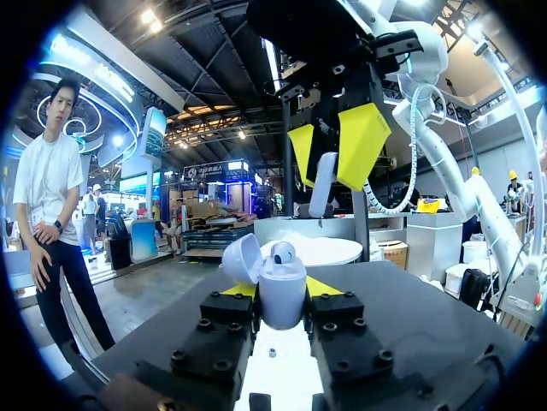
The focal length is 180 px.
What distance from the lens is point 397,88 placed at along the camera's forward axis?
2.559m

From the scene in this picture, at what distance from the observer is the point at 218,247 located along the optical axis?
2.848 metres

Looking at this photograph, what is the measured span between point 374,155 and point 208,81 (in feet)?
17.691

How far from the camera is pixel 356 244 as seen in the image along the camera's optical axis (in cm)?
105.0

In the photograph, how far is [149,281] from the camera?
1.729 m

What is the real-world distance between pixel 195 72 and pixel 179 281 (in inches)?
188.60

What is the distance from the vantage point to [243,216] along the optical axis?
3208 millimetres

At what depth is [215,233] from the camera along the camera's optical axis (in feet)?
9.341

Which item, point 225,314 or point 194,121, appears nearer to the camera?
point 225,314

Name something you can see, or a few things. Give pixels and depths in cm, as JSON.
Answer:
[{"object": "pale lavender earbud case", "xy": [282, 295], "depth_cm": 7.6}]

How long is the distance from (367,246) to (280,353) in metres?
0.869

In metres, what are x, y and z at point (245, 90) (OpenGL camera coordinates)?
(-1.023, 3.392, -4.246)

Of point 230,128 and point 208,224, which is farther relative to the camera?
point 230,128

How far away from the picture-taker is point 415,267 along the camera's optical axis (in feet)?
5.165

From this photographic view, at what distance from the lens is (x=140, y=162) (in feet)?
9.258

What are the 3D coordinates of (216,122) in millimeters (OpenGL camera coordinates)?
(-2229, 2970, -5384)

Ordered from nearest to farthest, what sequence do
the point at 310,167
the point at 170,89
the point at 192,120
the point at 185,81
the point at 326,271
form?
the point at 310,167, the point at 326,271, the point at 170,89, the point at 185,81, the point at 192,120

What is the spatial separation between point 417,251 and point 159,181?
678.2cm
